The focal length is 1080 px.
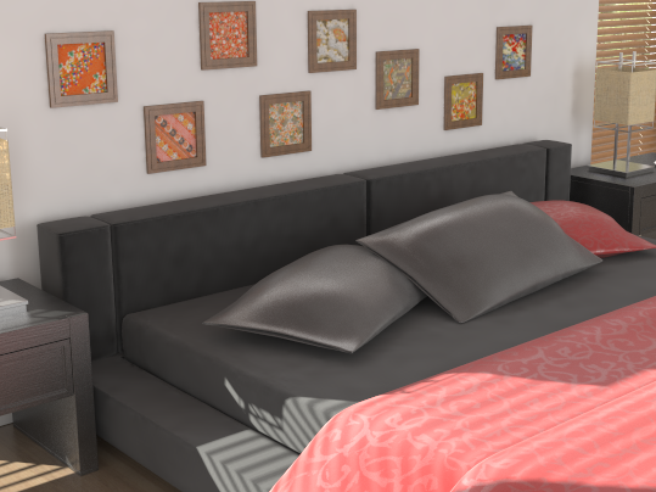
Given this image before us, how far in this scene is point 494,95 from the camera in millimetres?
4140

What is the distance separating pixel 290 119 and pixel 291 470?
153 cm

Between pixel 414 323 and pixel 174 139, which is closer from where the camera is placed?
pixel 414 323

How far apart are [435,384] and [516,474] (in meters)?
0.49

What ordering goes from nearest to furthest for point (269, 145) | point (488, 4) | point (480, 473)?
point (480, 473) < point (269, 145) < point (488, 4)

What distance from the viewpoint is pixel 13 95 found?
295 cm

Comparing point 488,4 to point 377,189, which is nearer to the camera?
point 377,189

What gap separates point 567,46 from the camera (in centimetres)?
436

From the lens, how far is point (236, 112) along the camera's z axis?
134 inches

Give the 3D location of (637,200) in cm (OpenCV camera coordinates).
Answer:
(120, -18, 412)

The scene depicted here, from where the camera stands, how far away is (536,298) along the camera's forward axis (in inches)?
124

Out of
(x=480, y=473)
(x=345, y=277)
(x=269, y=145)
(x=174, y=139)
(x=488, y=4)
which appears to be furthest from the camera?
(x=488, y=4)

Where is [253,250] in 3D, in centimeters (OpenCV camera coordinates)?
(-22, 1, 332)

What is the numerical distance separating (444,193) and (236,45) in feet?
3.05

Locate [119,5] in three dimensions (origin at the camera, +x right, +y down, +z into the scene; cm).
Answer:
(-58, -68, 309)

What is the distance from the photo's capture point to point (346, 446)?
2247 mm

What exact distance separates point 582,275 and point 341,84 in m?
1.03

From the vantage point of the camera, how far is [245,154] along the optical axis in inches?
136

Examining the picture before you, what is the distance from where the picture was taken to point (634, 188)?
4.10 m

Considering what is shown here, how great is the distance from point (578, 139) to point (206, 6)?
193 centimetres

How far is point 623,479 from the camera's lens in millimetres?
1947

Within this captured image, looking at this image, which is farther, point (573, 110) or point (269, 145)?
point (573, 110)

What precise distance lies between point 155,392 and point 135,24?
41.6 inches
